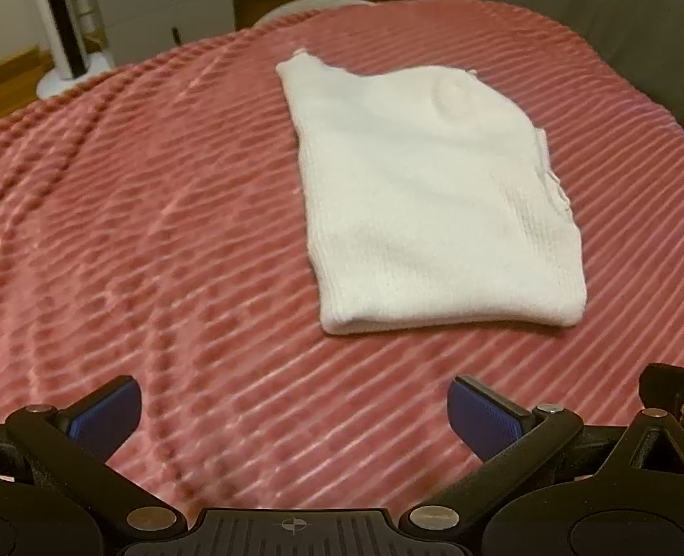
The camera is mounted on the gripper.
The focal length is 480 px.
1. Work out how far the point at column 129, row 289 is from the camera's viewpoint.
13.7 inches.
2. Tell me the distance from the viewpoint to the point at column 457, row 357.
12.5 inches.
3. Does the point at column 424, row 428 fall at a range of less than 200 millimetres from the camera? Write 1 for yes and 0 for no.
0
